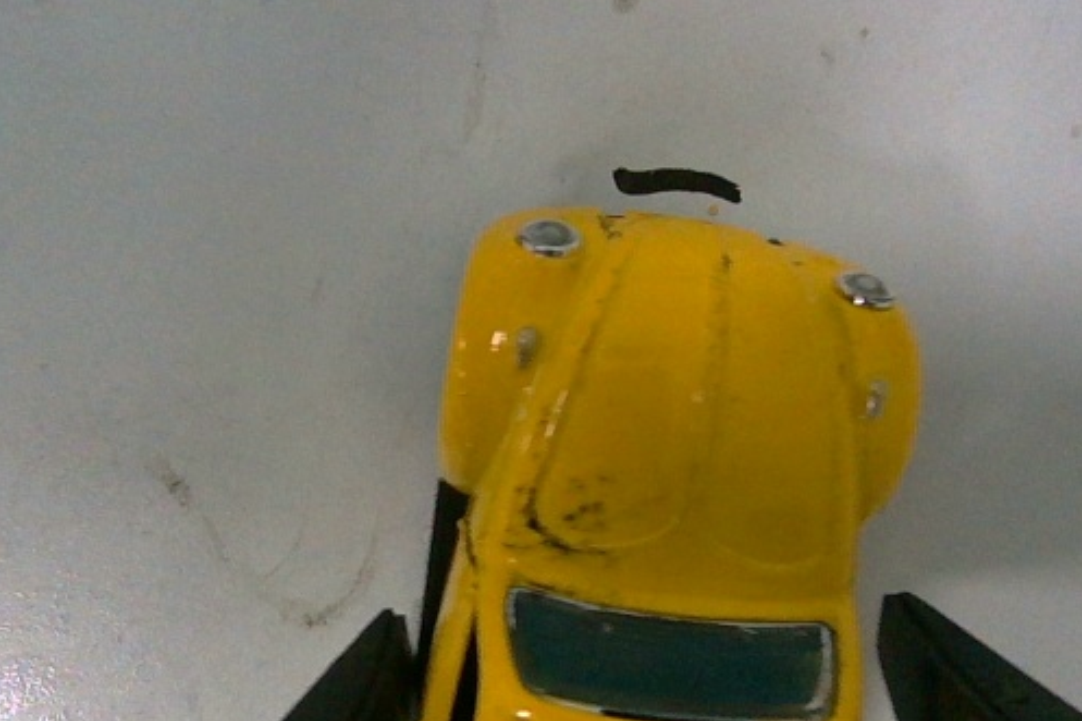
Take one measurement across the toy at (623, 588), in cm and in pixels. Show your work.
Actual span ≈ 3.9 cm
Edge pixels: (451, 567), (855, 617)
Apparent span = √((855 − 451)² + (617 − 567)²) = 407 px
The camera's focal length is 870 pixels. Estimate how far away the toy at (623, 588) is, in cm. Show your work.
Distance = focal length × actual span ÷ apparent span = 870 × 3.9 ÷ 407 = 8.3 cm
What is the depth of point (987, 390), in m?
0.108
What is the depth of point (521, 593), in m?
0.079
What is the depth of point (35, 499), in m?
0.101
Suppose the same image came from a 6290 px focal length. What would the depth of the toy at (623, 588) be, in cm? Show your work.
Distance = focal length × actual span ÷ apparent span = 6290 × 3.9 ÷ 407 = 60.3 cm
